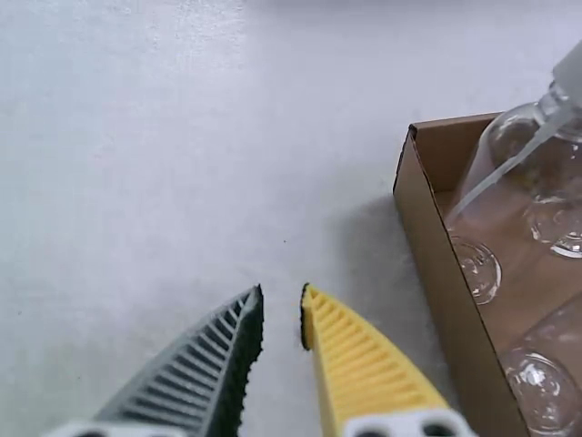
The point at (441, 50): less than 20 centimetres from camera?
no
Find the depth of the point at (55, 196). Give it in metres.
0.234 metres
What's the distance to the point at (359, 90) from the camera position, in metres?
0.275 metres
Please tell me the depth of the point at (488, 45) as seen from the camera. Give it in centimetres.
29.8 centimetres
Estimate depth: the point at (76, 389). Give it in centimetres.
17.7 centimetres
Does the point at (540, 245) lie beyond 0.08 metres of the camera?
yes
